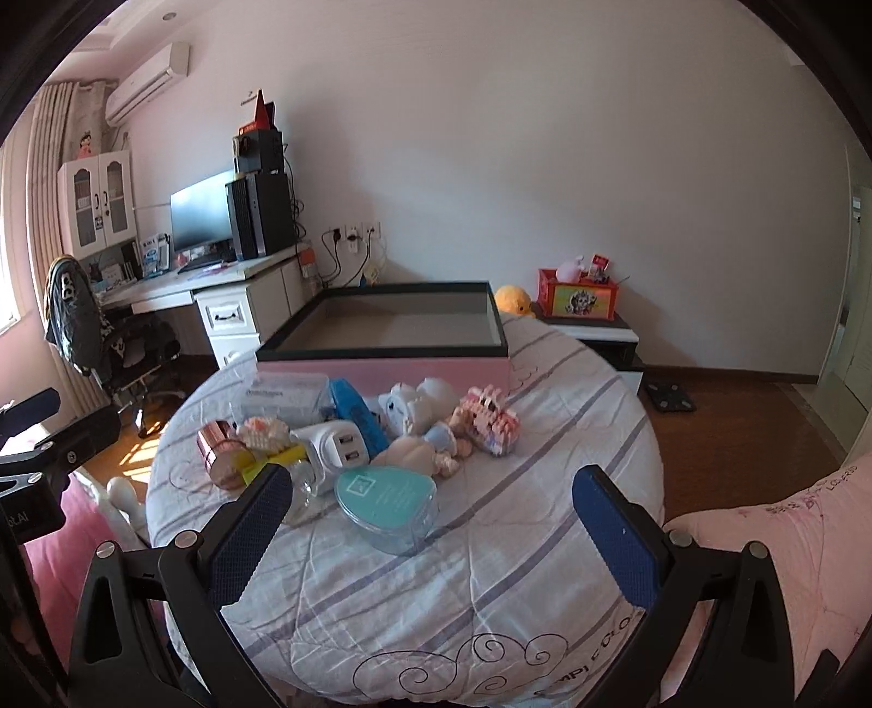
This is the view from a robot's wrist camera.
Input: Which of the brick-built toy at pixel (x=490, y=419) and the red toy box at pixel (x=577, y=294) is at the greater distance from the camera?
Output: the red toy box
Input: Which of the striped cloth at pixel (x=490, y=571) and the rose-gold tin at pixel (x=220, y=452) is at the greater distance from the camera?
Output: the rose-gold tin
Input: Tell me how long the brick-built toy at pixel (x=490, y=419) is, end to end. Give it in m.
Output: 0.062 m
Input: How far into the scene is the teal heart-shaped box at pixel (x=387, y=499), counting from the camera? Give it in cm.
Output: 20.3 cm
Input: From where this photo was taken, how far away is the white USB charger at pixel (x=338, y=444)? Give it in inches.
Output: 9.0 in
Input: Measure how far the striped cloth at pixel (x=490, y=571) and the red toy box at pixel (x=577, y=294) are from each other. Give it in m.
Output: 1.310 m
